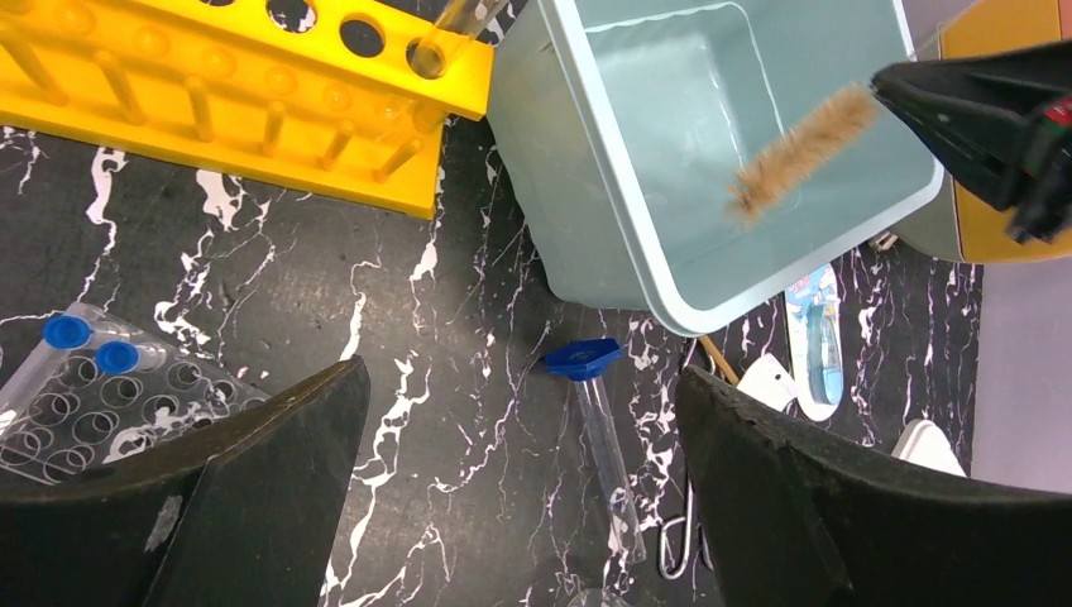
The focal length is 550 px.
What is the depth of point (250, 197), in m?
0.315
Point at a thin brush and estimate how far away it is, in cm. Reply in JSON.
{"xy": [799, 149], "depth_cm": 26.8}
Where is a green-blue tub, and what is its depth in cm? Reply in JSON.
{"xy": [569, 190], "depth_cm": 31.0}
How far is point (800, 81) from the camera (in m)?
0.437
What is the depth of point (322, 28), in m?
0.251
